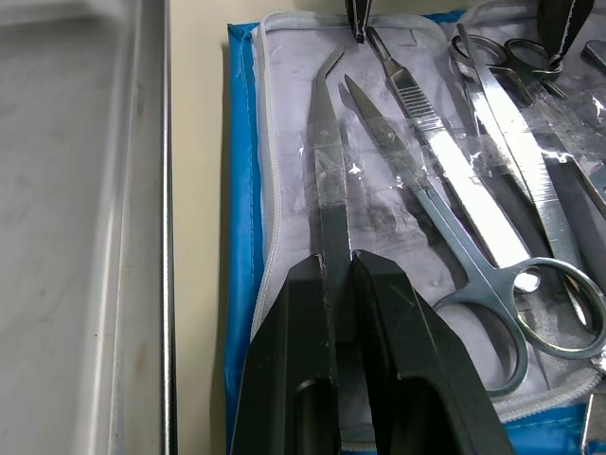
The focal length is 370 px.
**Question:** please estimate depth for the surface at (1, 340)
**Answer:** 4.3 inches

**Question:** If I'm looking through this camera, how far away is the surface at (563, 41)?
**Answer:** 5.4 inches

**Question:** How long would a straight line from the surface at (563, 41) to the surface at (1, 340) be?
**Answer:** 8.5 inches

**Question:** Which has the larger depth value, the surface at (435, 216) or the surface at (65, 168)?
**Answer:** The surface at (65, 168)

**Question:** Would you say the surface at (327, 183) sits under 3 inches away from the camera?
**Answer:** Nope

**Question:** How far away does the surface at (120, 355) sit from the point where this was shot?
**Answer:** 4.0 inches

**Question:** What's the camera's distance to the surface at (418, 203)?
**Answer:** 4.4 inches

